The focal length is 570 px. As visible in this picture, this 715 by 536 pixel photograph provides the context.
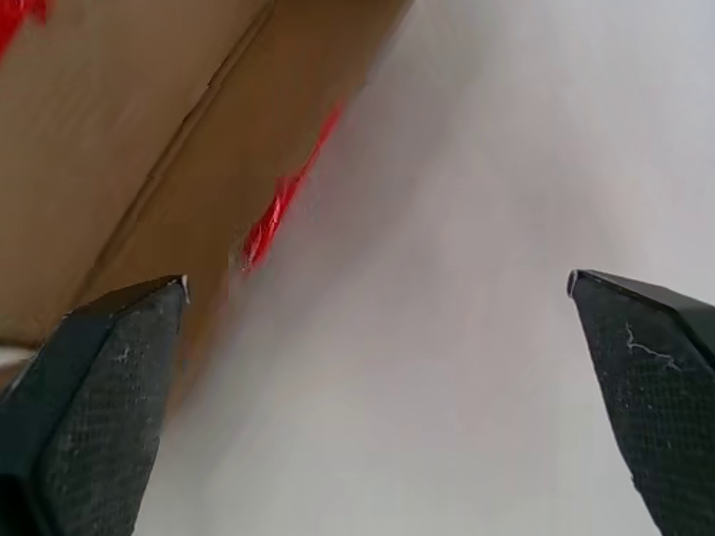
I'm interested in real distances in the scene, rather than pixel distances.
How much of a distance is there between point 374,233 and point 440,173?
28mm

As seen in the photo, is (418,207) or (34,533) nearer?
(34,533)

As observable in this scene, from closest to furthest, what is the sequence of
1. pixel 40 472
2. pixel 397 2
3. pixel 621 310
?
pixel 40 472, pixel 621 310, pixel 397 2

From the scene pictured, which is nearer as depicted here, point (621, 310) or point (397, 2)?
point (621, 310)

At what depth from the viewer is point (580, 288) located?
0.101 m

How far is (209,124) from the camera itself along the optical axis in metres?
0.181

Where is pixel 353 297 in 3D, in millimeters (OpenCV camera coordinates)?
(-1, 9, 177)

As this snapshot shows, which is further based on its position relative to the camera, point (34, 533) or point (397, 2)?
point (397, 2)

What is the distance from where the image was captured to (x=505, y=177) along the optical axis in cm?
16.4

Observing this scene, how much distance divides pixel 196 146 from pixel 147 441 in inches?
4.75

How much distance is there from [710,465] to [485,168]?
114 mm

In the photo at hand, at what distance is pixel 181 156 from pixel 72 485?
0.458ft

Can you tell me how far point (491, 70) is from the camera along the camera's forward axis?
0.173m

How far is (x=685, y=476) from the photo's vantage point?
7.1 centimetres

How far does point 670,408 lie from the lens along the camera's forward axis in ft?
0.242

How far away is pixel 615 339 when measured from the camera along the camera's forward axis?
87 mm

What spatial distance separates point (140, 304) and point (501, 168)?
0.385 ft

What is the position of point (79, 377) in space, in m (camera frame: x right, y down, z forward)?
(-0.031, 0.012, 0.063)

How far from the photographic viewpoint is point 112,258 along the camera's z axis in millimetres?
184

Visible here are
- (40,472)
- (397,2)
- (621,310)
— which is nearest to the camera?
(40,472)

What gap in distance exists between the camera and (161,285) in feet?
0.303

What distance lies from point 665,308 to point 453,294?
88mm

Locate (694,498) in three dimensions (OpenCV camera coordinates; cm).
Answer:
(4.1, 2.8, 6.9)
